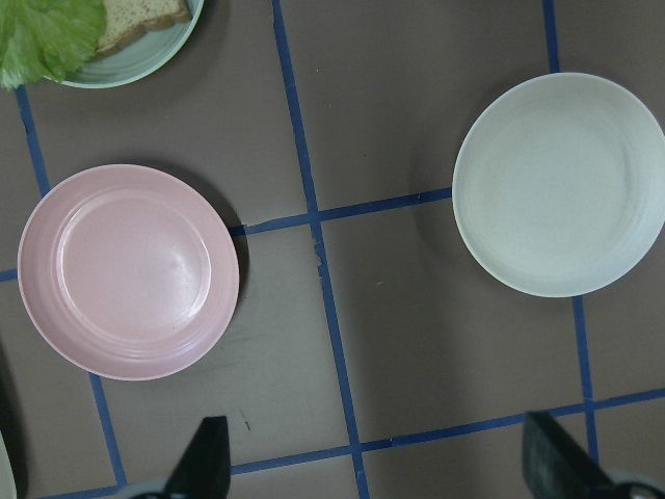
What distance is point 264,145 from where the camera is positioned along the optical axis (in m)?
0.453

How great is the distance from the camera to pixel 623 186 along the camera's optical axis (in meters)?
0.455

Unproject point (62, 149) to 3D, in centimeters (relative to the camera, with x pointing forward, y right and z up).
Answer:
(45.1, -25.5, 9.6)

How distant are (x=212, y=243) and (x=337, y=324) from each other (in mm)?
144

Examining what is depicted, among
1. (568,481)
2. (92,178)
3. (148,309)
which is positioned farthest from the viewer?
(148,309)

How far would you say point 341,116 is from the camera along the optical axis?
450mm

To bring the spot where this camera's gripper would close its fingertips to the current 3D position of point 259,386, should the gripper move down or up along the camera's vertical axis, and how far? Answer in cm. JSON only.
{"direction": "down", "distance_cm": 7.8}

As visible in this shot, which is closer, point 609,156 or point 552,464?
point 552,464

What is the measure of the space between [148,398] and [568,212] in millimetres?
452

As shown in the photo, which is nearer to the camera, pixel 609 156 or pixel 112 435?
pixel 609 156

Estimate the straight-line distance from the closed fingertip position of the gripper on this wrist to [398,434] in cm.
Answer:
36.2

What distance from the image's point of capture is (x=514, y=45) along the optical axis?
0.444 m

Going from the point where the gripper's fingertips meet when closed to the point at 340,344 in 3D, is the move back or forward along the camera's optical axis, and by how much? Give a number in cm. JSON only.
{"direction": "forward", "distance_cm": 32.0}

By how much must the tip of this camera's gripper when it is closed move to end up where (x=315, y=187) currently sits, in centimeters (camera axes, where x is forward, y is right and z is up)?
(29.8, -3.1, 11.8)

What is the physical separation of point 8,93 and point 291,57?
26.3 cm

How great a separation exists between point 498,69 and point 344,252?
0.729ft

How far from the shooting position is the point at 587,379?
1.609 feet

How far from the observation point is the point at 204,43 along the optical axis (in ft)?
1.439

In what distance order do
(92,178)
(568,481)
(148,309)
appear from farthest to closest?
(148,309), (92,178), (568,481)

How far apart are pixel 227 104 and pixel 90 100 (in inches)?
4.93

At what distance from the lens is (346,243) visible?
46.6cm

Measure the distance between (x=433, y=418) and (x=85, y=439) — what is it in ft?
1.166

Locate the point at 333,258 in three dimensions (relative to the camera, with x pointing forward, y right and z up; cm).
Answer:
(46.8, -0.2, -0.7)

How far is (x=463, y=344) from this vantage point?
1.582 ft

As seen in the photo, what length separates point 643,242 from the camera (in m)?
0.447

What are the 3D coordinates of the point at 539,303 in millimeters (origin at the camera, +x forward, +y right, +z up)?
(478, 203, -51)

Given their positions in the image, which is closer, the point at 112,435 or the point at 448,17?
the point at 448,17
